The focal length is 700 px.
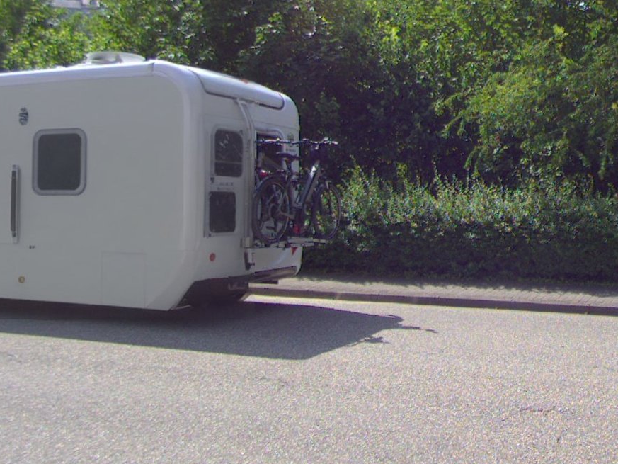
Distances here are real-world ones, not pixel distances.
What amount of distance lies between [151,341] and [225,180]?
1647 mm

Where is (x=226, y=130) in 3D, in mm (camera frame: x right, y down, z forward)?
(-792, -978, 7300)

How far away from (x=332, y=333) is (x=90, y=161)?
326cm

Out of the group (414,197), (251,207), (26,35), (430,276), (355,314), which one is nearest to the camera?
(251,207)

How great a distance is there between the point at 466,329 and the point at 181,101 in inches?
145

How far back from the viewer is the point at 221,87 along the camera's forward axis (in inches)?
286

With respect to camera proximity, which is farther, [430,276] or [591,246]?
[430,276]

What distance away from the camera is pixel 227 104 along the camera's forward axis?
23.9 ft

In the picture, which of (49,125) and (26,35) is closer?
(49,125)

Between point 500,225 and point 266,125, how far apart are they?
4.08 meters

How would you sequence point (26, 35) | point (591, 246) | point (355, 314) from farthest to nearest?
point (26, 35) > point (591, 246) > point (355, 314)

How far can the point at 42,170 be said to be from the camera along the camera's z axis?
8.59 metres

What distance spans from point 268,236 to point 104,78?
2.37m

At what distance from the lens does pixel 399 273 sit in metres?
10.7

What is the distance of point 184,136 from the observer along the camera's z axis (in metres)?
7.70

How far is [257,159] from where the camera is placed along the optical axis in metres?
7.58

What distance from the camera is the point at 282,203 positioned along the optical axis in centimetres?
800

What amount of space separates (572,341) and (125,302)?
18.7ft

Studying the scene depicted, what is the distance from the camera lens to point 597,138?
10228mm

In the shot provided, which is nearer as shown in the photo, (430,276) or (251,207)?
(251,207)

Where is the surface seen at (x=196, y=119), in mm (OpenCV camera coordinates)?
(-1097, -1099, 7436)

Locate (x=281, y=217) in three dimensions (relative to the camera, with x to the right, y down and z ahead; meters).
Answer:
(-0.28, -0.16, 8.01)

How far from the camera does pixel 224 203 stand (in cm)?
736
